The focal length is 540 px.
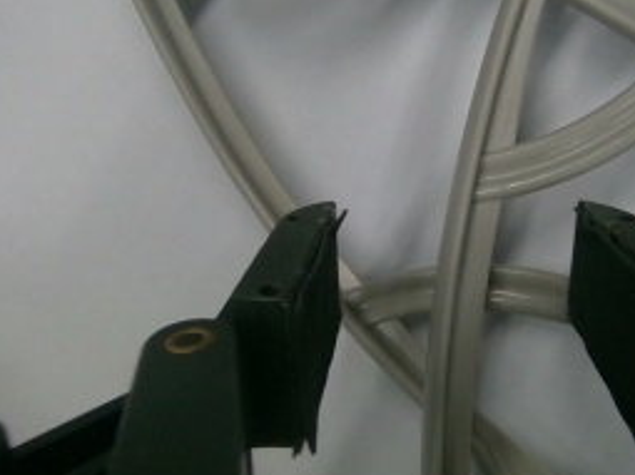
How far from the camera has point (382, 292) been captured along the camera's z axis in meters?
0.12

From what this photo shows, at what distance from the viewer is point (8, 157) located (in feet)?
0.55

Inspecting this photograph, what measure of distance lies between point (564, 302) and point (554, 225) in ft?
0.09

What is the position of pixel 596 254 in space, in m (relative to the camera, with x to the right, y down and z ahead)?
(0.044, 0.003, 0.080)

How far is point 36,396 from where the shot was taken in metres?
0.16

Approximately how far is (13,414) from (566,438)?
5.63 inches

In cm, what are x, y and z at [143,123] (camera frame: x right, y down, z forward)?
(-4.6, -3.1, 15.3)

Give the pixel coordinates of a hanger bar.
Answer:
(459, 327)

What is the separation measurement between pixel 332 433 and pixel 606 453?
63 mm

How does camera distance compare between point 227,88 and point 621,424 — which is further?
point 227,88

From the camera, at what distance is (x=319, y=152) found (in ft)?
0.45

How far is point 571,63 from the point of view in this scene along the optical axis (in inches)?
4.67

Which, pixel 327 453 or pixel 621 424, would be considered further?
pixel 327 453

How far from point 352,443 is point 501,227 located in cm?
6.2

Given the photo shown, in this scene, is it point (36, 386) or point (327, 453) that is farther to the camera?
point (36, 386)

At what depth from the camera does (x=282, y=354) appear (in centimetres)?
7.1

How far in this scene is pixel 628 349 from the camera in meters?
0.07

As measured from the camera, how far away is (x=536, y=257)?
119mm
